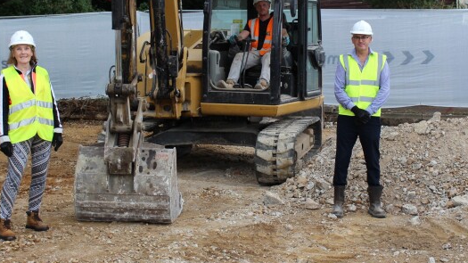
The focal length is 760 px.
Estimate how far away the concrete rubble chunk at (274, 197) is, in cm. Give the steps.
Opposite edges: (263, 201), (284, 201)
True span ≈ 22.6 cm
Span in the image = 284 − 263 = 21 px
Distance from the camera = focal length × true span / span in the image = 760 × 22.6 / 21 = 817.9 cm
